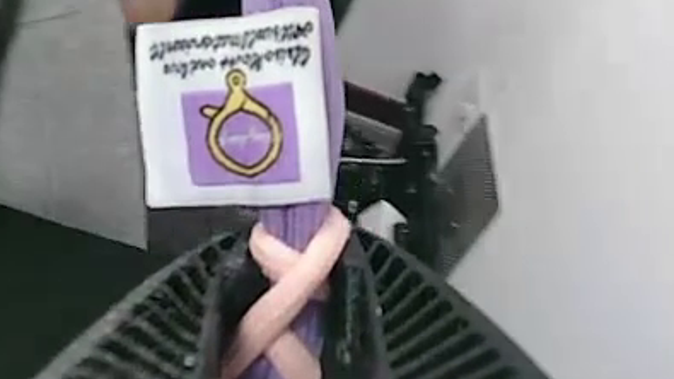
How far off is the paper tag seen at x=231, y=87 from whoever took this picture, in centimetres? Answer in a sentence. The paper tag seen at x=231, y=87 sits 12.2 cm from the camera.
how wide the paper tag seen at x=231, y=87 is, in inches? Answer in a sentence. From the image, the width of the paper tag seen at x=231, y=87 is estimated at 1.2 in.
